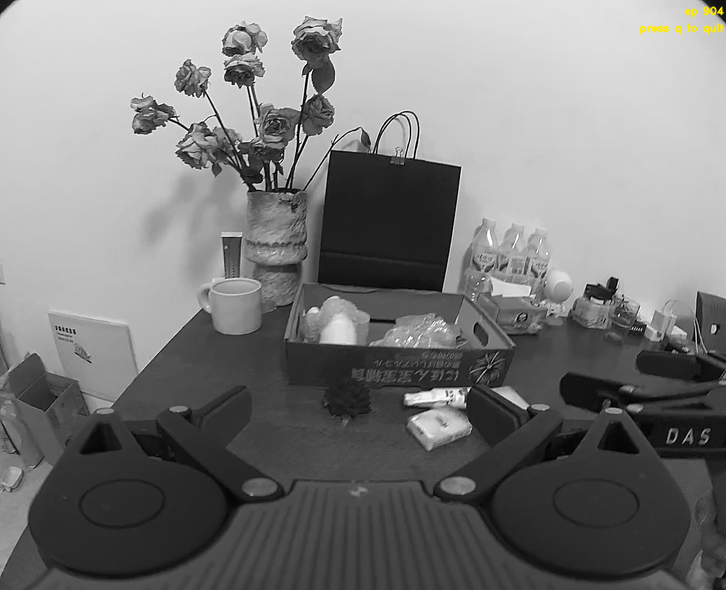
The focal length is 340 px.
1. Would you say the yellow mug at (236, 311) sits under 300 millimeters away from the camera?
No
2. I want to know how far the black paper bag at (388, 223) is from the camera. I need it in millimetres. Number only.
633
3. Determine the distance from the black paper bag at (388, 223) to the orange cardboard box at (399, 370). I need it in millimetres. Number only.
303
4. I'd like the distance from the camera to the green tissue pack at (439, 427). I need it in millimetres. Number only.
368
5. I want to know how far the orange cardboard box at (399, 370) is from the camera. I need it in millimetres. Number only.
455
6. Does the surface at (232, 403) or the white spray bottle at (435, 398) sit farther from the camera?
white spray bottle at (435, 398)
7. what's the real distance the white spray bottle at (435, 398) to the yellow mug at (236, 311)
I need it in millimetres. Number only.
353
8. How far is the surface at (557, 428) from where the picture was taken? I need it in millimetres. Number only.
79
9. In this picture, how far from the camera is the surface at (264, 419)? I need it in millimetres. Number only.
382
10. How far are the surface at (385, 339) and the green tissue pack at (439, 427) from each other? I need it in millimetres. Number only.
167
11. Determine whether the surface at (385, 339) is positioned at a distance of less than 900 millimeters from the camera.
Yes
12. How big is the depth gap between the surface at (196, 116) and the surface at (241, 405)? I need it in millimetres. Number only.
524
